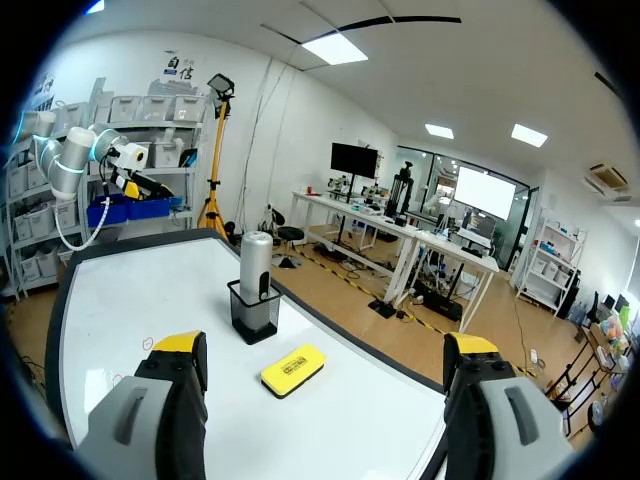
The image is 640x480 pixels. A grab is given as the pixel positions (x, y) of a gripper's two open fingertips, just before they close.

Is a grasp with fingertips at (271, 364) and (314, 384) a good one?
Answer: Yes

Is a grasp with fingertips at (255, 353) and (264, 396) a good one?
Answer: No

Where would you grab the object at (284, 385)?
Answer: [[288, 353], [319, 381]]

